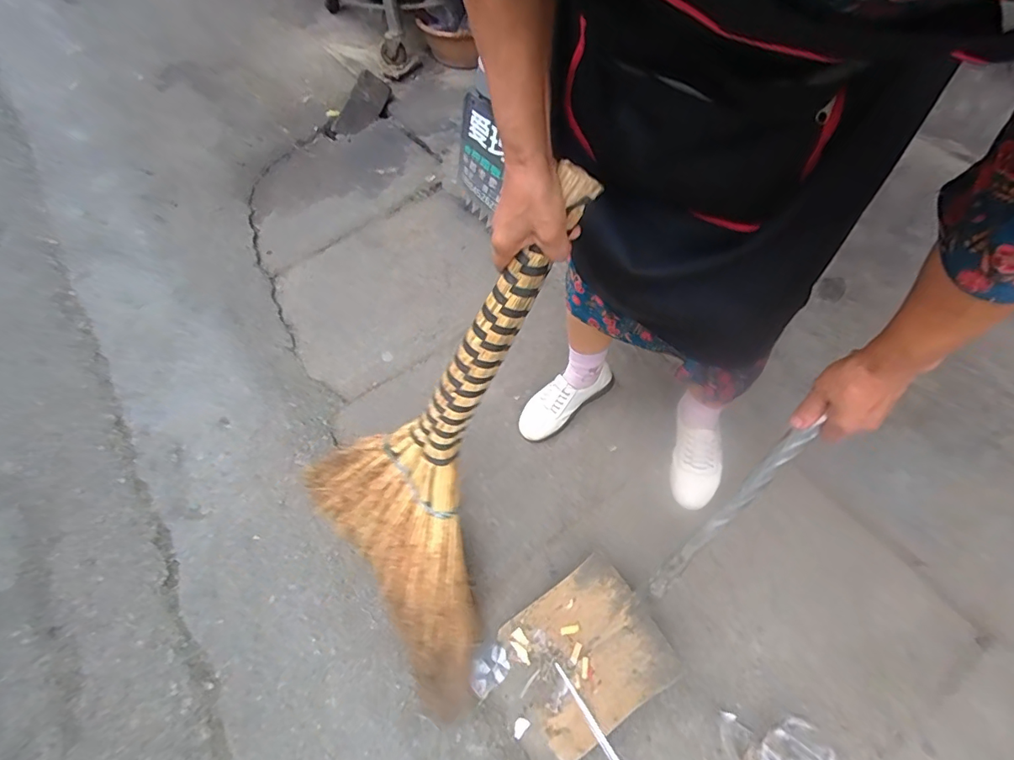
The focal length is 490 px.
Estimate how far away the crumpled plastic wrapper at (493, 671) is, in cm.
81.4
